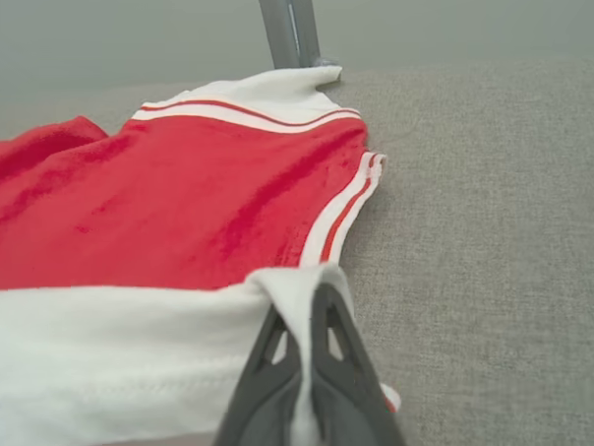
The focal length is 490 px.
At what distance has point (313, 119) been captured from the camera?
0.989 ft

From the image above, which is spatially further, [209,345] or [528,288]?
[528,288]

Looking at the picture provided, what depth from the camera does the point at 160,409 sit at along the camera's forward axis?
4.18 inches

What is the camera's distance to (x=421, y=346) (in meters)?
0.18

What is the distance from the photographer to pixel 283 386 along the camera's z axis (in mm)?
75

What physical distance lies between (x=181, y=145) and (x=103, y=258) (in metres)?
0.09

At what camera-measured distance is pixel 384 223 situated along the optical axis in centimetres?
23.4

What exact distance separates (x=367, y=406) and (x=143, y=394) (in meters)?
0.06

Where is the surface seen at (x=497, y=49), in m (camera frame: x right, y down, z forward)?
(0.267, -0.230, 0.666)

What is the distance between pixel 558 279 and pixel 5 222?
0.29 metres

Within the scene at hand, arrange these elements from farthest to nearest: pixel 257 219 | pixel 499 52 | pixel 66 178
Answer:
1. pixel 499 52
2. pixel 66 178
3. pixel 257 219

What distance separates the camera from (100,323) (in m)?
0.12

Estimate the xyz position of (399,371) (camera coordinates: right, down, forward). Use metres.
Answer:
(0.038, 0.055, 0.174)

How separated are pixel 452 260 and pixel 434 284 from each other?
0.053ft

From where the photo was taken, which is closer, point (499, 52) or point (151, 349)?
point (151, 349)

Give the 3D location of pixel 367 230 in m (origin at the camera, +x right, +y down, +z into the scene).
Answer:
(0.034, 0.004, 0.231)

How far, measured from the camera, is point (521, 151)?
259 mm

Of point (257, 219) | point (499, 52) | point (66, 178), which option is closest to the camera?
point (257, 219)

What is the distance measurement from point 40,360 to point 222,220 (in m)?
0.13

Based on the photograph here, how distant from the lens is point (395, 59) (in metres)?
0.71

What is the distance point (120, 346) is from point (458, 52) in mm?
675

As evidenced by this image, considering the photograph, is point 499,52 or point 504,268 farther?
point 499,52

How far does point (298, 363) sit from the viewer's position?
79 mm
